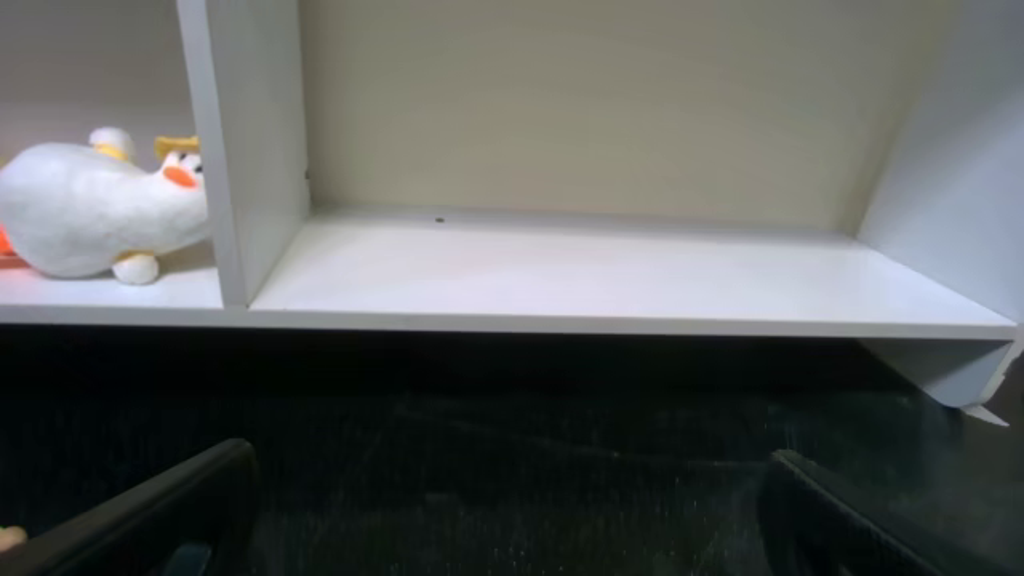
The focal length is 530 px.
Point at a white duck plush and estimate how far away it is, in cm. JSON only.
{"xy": [98, 215], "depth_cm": 28.7}
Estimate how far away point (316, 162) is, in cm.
45.6
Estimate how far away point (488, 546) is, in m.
0.283
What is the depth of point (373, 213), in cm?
46.0
